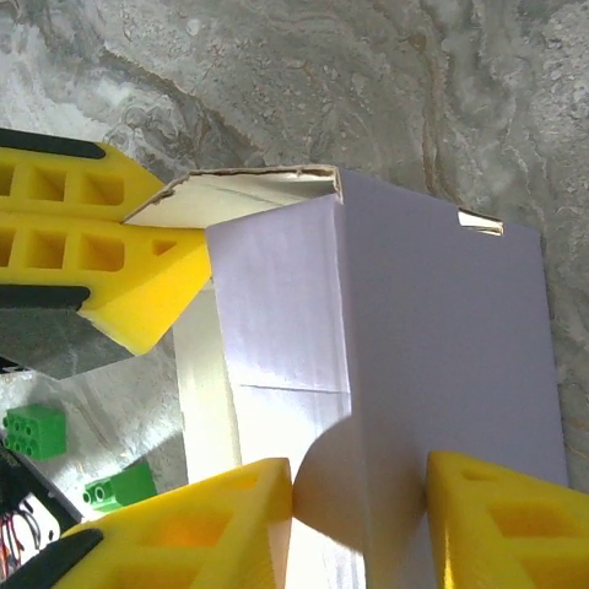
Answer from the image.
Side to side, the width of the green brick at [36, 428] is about 4.9 centimetres.
